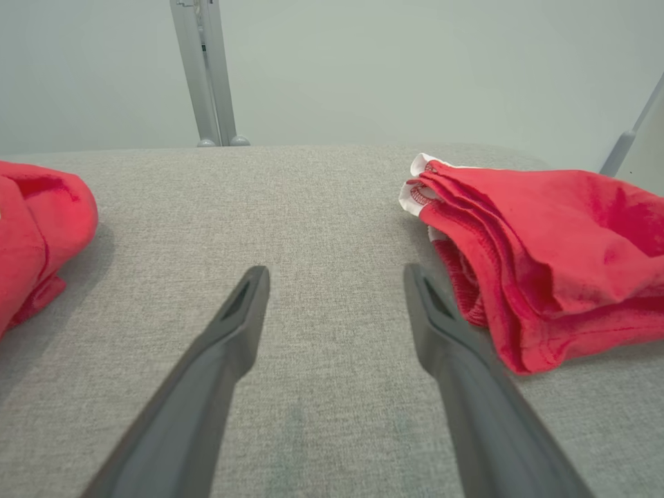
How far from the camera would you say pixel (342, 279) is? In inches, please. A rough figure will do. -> ~8in.
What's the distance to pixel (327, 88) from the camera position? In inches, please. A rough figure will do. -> ~22in.
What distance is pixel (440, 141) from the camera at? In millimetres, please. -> ~654mm.
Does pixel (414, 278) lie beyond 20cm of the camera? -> No.
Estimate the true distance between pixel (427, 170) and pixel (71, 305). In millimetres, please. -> ~235mm.
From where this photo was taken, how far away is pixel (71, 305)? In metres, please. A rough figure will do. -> ~0.18m.
